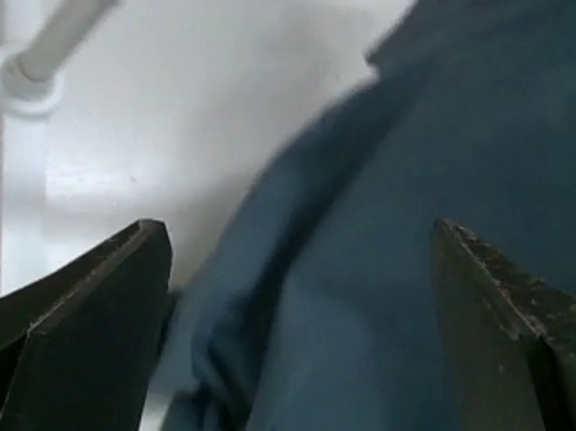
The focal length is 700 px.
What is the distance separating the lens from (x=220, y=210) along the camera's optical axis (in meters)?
0.580

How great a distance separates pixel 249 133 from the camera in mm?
620

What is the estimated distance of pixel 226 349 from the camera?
0.485m

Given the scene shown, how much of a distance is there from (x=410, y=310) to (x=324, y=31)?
1.163 feet

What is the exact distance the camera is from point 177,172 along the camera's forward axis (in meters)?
0.567

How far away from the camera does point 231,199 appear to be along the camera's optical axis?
58.8cm

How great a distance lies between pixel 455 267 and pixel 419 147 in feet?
1.169

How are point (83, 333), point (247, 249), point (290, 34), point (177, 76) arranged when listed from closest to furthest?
point (83, 333), point (247, 249), point (177, 76), point (290, 34)

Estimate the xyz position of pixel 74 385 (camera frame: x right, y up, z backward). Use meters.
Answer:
(-0.029, -0.023, -0.098)

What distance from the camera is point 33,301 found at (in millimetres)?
101

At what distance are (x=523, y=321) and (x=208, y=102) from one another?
0.534 metres

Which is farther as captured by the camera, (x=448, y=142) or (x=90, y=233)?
(x=90, y=233)

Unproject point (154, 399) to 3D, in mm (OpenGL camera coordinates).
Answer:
(-92, -127, -502)

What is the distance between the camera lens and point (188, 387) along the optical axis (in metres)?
0.461

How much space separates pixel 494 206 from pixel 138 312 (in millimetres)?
355

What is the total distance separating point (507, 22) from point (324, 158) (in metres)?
0.159

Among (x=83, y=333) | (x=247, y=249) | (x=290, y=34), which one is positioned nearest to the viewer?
(x=83, y=333)

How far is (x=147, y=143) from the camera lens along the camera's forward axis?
55.8cm

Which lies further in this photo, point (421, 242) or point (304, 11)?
point (304, 11)

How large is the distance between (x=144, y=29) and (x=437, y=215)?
29.8 centimetres

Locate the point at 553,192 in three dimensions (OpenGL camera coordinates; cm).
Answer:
(16.8, 1.5, -43.3)

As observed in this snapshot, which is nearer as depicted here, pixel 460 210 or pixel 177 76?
pixel 460 210

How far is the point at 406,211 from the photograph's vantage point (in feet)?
1.534
